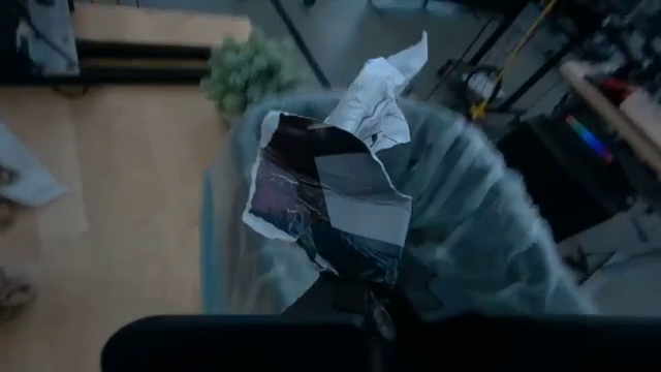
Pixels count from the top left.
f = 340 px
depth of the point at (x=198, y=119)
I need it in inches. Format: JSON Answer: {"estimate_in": 19.8}
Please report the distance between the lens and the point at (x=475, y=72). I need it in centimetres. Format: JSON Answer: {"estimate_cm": 229.3}
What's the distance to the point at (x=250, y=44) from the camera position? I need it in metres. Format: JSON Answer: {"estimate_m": 0.424}
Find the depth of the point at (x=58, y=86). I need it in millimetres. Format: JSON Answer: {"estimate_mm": 430}
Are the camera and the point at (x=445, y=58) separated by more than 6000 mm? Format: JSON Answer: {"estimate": false}
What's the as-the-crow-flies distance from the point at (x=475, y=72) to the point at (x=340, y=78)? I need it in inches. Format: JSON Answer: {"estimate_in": 40.5}
